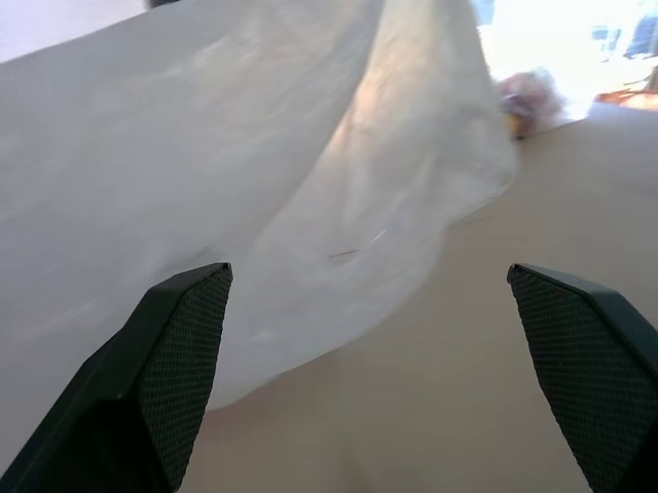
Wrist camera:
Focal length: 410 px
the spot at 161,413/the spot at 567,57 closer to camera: the spot at 161,413
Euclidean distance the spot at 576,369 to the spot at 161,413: 0.074 metres
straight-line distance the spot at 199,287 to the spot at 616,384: 0.076 metres
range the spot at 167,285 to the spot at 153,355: 0.023 metres
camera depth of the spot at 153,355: 0.062 metres
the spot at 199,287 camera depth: 0.082 metres
